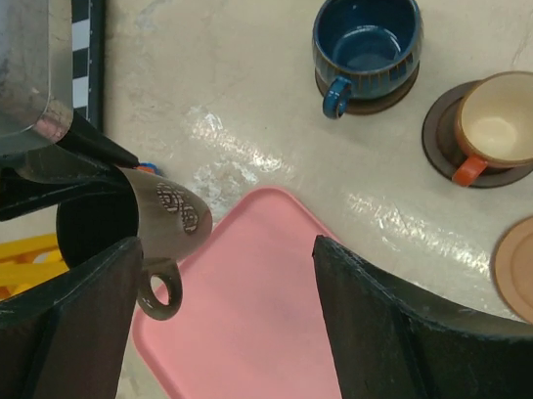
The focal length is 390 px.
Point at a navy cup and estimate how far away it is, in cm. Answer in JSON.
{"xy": [369, 36], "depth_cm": 34.3}
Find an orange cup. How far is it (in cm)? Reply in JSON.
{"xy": [494, 119], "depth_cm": 25.9}
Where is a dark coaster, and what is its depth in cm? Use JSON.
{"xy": [440, 146], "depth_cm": 31.8}
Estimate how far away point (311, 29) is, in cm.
37.7
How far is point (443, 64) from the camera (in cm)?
33.1
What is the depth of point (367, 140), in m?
0.345
